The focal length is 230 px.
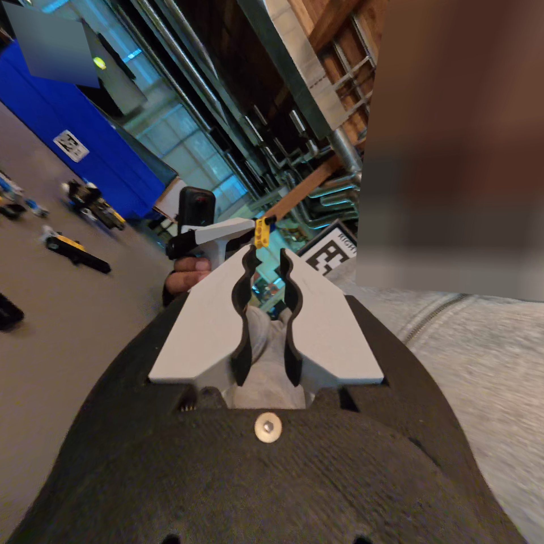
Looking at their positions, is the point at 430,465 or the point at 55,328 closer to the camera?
the point at 430,465

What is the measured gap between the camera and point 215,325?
3.16 inches

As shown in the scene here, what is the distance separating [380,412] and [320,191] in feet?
11.542

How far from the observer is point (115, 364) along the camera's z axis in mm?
67

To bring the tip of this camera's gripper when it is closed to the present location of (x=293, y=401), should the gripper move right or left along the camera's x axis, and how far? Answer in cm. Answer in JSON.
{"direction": "right", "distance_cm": 2.0}

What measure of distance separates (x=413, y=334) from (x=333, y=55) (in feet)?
12.586

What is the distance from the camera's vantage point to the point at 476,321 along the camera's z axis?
0.194 m

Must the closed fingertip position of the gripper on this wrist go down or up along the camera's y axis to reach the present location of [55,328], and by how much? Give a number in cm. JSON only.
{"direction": "down", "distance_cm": 4.6}

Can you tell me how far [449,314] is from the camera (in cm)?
21.1

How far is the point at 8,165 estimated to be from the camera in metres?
0.222

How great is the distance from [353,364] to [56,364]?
13.9 cm

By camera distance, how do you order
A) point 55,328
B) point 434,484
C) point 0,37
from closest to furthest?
point 434,484, point 55,328, point 0,37

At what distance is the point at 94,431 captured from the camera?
0.173ft

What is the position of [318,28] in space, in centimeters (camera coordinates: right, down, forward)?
(47.9, -249.0, 233.3)

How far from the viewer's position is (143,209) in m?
0.440

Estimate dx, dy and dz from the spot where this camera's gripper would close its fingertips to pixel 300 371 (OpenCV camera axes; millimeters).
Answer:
(9, 46, -80)

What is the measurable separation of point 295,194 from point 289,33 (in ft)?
5.093

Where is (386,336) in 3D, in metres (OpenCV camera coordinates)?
(0.038, 0.022, 0.077)

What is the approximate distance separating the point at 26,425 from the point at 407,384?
134mm

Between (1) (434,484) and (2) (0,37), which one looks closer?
(1) (434,484)

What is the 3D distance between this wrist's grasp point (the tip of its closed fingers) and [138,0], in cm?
658.8

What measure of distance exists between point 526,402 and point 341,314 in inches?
5.89

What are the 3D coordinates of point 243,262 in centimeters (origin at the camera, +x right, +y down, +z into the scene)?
(-1.5, -0.5, 11.9)

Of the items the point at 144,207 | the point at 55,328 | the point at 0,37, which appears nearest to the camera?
the point at 55,328

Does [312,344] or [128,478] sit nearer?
[128,478]

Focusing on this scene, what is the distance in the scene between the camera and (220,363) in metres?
0.067

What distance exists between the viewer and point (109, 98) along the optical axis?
192.8 cm
